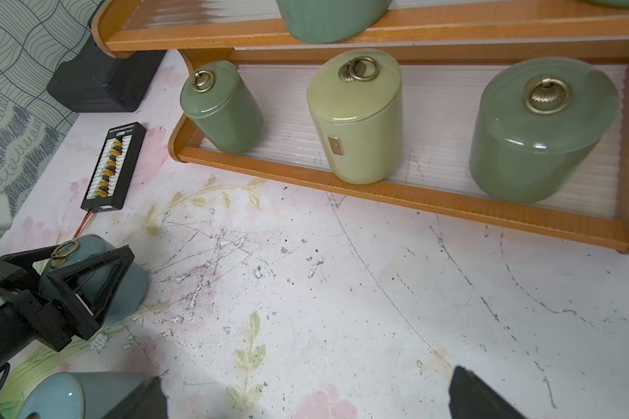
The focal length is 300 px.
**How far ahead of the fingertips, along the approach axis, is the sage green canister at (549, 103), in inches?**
Roughly 5.3 in.

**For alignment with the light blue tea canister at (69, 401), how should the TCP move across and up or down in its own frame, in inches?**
Left 7.6 in / down 5.6 in.

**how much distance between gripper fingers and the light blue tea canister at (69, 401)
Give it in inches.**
Roughly 10.0 in.

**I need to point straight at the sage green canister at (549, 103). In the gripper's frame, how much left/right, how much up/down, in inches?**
Right 5.9 in / up 2.6 in.

